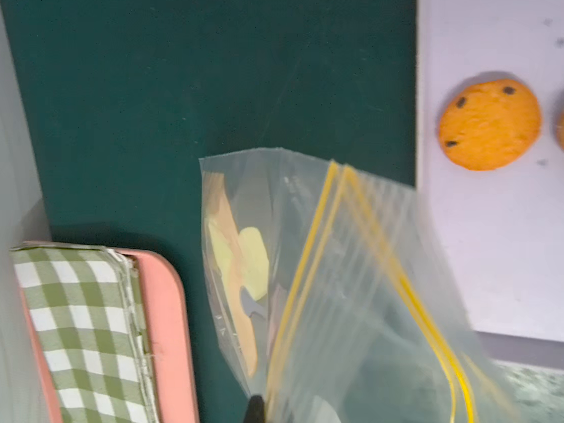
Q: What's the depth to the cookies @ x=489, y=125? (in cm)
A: 17.2 centimeters
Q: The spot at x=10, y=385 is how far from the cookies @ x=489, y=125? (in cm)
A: 48.4 centimeters
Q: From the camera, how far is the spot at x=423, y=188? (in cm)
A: 19.3 centimeters
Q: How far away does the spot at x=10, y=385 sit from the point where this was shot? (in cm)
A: 34.7 centimeters
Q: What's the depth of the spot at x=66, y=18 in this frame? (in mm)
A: 271 millimeters
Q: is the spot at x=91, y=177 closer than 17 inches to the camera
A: Yes
